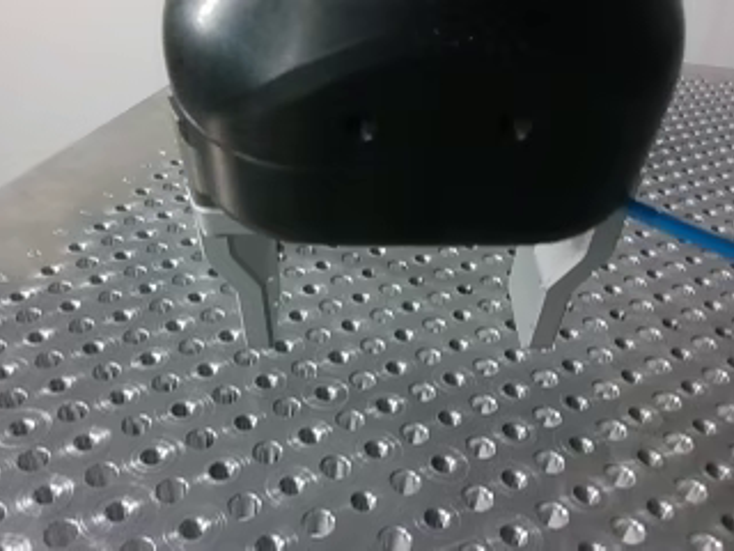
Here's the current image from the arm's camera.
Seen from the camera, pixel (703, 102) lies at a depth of 56.5 cm.
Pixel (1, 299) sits 25.1 cm from the camera.
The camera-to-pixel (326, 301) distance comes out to 27.0 cm.
